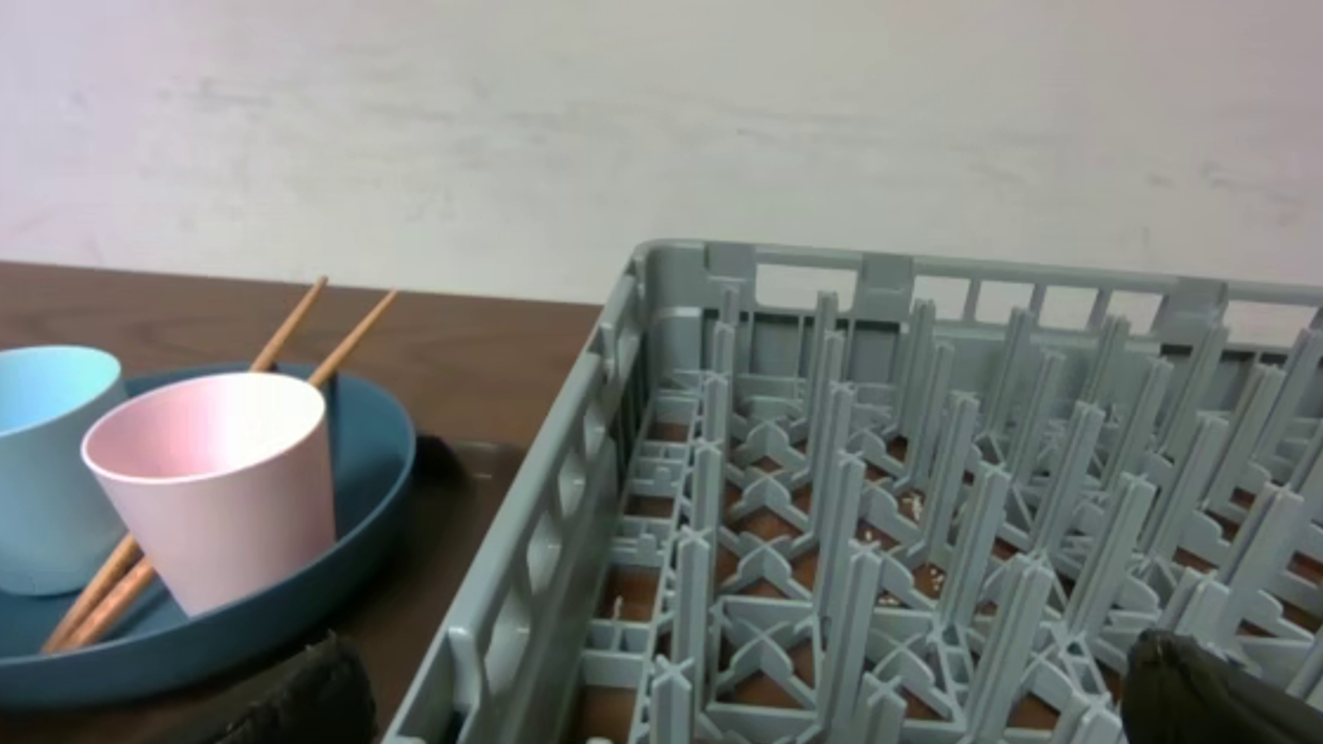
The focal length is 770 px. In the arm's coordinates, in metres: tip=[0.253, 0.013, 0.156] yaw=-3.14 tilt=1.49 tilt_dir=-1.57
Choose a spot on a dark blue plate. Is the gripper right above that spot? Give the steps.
Dark blue plate: pixel (161, 650)
Where the gripper would land: below the picture
Offset right in the picture: about -0.183 m
Offset up in the picture: about 0.113 m
Picture right, in the arm's axes = (cos(yaw), sin(yaw)) = (cos(-3.14), sin(-3.14)) = (-1.000, -0.002)
Picture up, in the arm's axes = (-sin(yaw), cos(yaw)) = (0.002, -1.000)
Move = offset right * picture right + offset up * picture up = -0.183 * (-1.000, -0.002) + 0.113 * (0.002, -1.000) = (0.183, -0.113) m
New position = tip + move = (0.253, 0.013) + (0.183, -0.113) = (0.436, -0.100) m
Distance to move = sqrt(0.183^2 + (-0.113)^2) = 0.215 m
Lined up (within 0.02 m)? 0.215 >= 0.02, so no
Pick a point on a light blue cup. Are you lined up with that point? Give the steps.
Light blue cup: pixel (53, 386)
Where the gripper would land: below the picture
Offset right in the picture: about -0.279 m
Offset up in the picture: about 0.212 m
Picture right, in the arm's axes = (cos(yaw), sin(yaw)) = (cos(-3.14), sin(-3.14)) = (-1.000, -0.002)
Picture up, in the arm's axes = (-sin(yaw), cos(yaw)) = (0.002, -1.000)
Move = offset right * picture right + offset up * picture up = -0.279 * (-1.000, -0.002) + 0.212 * (0.002, -1.000) = (0.279, -0.211) m
New position = tip + move = (0.253, 0.013) + (0.279, -0.211) = (0.532, -0.198) m
Distance to move = sqrt(0.279^2 + (-0.211)^2) = 0.350 m
Lined up (within 0.02 m)? 0.350 >= 0.02, so no
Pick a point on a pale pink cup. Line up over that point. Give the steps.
Pale pink cup: pixel (204, 452)
Where the gripper would land: below the picture
Offset right in the picture: about -0.208 m
Offset up in the picture: about 0.190 m
Picture right, in the arm's axes = (cos(yaw), sin(yaw)) = (cos(-3.14), sin(-3.14)) = (-1.000, -0.002)
Picture up, in the arm's axes = (-sin(yaw), cos(yaw)) = (0.002, -1.000)
Move = offset right * picture right + offset up * picture up = -0.208 * (-1.000, -0.002) + 0.190 * (0.002, -1.000) = (0.208, -0.190) m
New position = tip + move = (0.253, 0.013) + (0.208, -0.190) = (0.461, -0.177) m
Distance to move = sqrt(0.208^2 + (-0.190)^2) = 0.282 m
Lined up before the move (within 0.02 m)? 0.282 >= 0.02, so no
